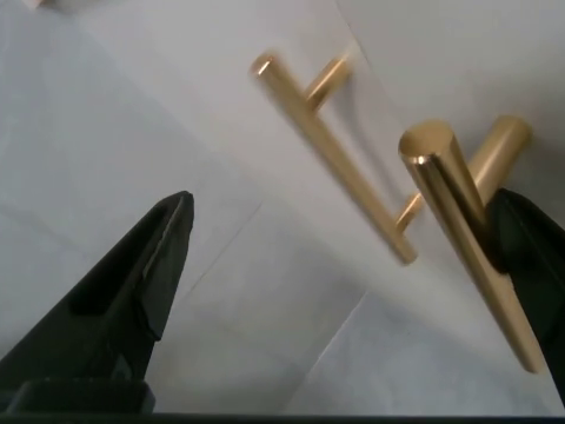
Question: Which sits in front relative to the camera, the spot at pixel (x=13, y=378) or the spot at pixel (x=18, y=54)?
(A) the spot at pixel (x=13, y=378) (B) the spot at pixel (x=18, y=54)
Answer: (A)

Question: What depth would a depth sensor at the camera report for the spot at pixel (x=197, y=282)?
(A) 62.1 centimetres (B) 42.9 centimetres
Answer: (A)

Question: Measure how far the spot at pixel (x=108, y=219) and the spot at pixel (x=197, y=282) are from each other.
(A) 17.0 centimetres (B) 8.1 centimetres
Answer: (A)

